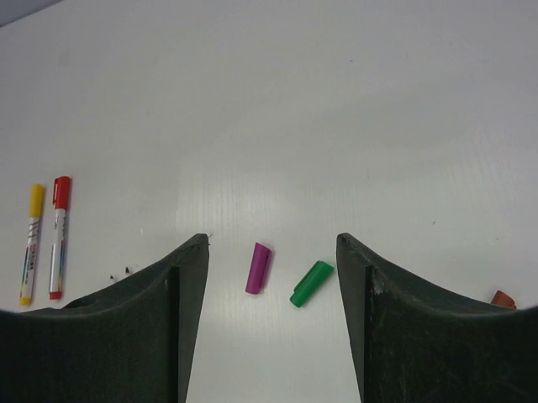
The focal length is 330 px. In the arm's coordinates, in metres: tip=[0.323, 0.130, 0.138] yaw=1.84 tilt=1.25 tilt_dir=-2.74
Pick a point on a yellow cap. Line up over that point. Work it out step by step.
Yellow cap: pixel (38, 191)
Where the gripper would land: (328, 271)
Offset right in the picture: about -0.345 m
Offset up in the picture: about 0.113 m
Picture right, in the arm's axes = (cos(yaw), sin(yaw)) = (cos(1.84), sin(1.84)) = (-0.266, 0.964)
Picture up, in the arm's axes = (-sin(yaw), cos(yaw)) = (-0.964, -0.266)
Move = offset right * picture right + offset up * picture up = -0.345 * (-0.266, 0.964) + 0.113 * (-0.964, -0.266) = (-0.017, -0.363) m
Goal = tip + move = (0.323, 0.130) + (-0.017, -0.363) = (0.306, -0.233) m
Distance to move = sqrt((-0.017)^2 + (-0.363)^2) = 0.363 m
Lined up already (within 0.02 m)? 0.363 >= 0.02, so no
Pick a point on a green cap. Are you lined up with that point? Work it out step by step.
Green cap: pixel (320, 272)
Where the gripper would land: (328, 271)
Offset right in the picture: about -0.006 m
Offset up in the picture: about 0.000 m
Picture right, in the arm's axes = (cos(yaw), sin(yaw)) = (cos(1.84), sin(1.84)) = (-0.266, 0.964)
Picture up, in the arm's axes = (-sin(yaw), cos(yaw)) = (-0.964, -0.266)
Move = offset right * picture right + offset up * picture up = -0.006 * (-0.266, 0.964) + 0.000 * (-0.964, -0.266) = (0.002, -0.006) m
Goal = tip + move = (0.323, 0.130) + (0.002, -0.006) = (0.325, 0.124) m
Distance to move = sqrt(0.002^2 + (-0.006)^2) = 0.006 m
Lined up (within 0.02 m)? 0.006 < 0.02, so yes
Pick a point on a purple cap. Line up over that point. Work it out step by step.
Purple cap: pixel (262, 253)
Where the gripper would land: (328, 271)
Offset right in the picture: about -0.053 m
Offset up in the picture: about 0.017 m
Picture right, in the arm's axes = (cos(yaw), sin(yaw)) = (cos(1.84), sin(1.84)) = (-0.266, 0.964)
Picture up, in the arm's axes = (-sin(yaw), cos(yaw)) = (-0.964, -0.266)
Move = offset right * picture right + offset up * picture up = -0.053 * (-0.266, 0.964) + 0.017 * (-0.964, -0.266) = (-0.002, -0.056) m
Goal = tip + move = (0.323, 0.130) + (-0.002, -0.056) = (0.321, 0.074) m
Distance to move = sqrt((-0.002)^2 + (-0.056)^2) = 0.056 m
Lined up already (within 0.02 m)? 0.056 >= 0.02, so no
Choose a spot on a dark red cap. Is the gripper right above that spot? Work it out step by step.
Dark red cap: pixel (62, 184)
Where the gripper would land: (328, 271)
Offset right in the picture: about -0.303 m
Offset up in the picture: about 0.115 m
Picture right, in the arm's axes = (cos(yaw), sin(yaw)) = (cos(1.84), sin(1.84)) = (-0.266, 0.964)
Picture up, in the arm's axes = (-sin(yaw), cos(yaw)) = (-0.964, -0.266)
Move = offset right * picture right + offset up * picture up = -0.303 * (-0.266, 0.964) + 0.115 * (-0.964, -0.266) = (-0.030, -0.323) m
Goal = tip + move = (0.323, 0.130) + (-0.030, -0.323) = (0.293, -0.193) m
Distance to move = sqrt((-0.030)^2 + (-0.323)^2) = 0.324 m
Lined up (within 0.02 m)? 0.324 >= 0.02, so no
